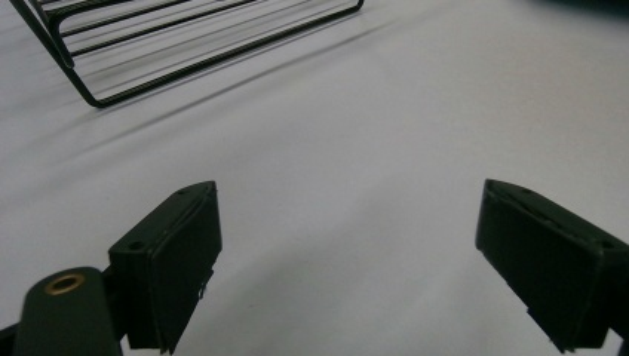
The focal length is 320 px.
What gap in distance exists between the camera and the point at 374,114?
18.8 cm

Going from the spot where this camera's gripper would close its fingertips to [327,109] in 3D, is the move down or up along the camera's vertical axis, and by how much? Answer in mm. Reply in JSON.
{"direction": "up", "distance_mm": 48}

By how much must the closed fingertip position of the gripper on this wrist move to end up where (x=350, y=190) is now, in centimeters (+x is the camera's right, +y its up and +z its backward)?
(0.8, 0.1, -4.4)

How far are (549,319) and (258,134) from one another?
0.144 metres

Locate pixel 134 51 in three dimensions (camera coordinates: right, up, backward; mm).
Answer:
(-118, 83, -209)

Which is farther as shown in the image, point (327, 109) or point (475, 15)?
point (475, 15)

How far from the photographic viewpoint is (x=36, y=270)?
128 mm

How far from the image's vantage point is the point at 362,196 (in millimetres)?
156

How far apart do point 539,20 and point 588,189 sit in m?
0.170

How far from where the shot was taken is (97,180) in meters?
0.153

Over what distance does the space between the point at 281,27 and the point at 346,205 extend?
151mm

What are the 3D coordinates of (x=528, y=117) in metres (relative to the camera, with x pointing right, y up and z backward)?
(0.130, 0.037, -0.194)

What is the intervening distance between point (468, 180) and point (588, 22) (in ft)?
0.710

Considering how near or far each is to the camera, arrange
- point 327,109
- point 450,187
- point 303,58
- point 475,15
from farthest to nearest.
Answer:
point 475,15 > point 303,58 > point 327,109 > point 450,187

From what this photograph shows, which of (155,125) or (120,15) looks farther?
(120,15)

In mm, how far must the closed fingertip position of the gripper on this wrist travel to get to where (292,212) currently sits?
42

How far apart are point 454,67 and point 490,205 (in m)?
0.163

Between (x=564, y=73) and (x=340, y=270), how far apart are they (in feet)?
0.705

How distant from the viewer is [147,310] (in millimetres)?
63

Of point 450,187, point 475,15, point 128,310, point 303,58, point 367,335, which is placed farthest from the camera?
point 475,15

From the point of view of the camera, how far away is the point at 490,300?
0.431ft

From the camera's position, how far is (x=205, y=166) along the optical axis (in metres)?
0.161

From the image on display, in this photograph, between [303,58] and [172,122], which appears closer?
[172,122]

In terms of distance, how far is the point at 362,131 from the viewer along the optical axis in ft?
0.591

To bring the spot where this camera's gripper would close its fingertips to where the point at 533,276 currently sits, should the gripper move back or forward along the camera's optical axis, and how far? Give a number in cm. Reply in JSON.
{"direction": "back", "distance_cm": 4.0}

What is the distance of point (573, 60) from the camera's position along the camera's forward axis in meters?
0.231

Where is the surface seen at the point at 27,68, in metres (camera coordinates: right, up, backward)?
(-0.174, 0.066, -0.194)
